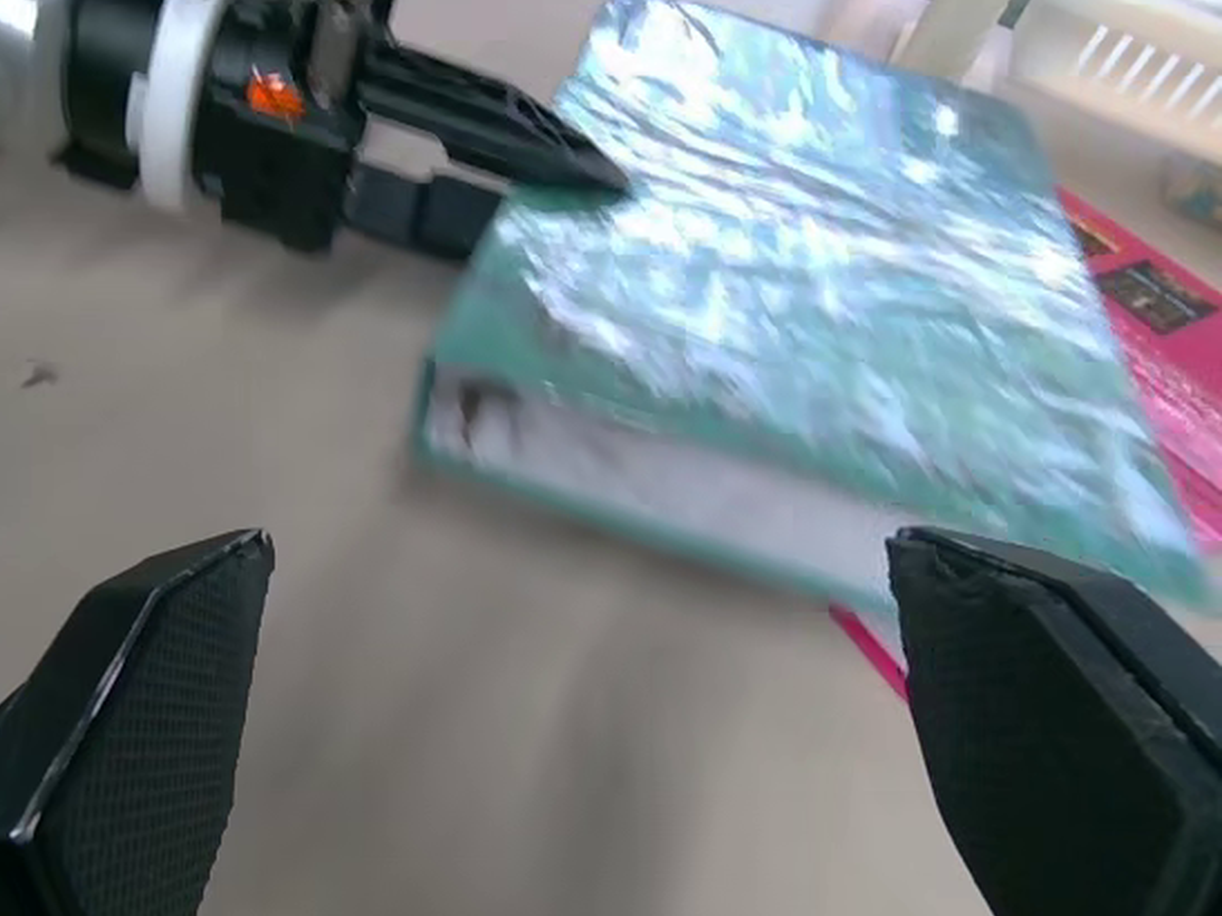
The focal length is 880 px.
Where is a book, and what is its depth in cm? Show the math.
Position in the image: (843, 293)
Edge pixels: (499, 215), (1149, 427)
Size in the image = sqrt((1149 - 499)**2 + (427 - 215)**2) = 684 px
Actual size ~ 15.4 cm
Depth = focal length * actual size / size in the image = 880 * 15.4 / 684 = 19.8 cm
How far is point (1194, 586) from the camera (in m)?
0.16
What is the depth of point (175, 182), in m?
0.21
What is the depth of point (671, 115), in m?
0.26
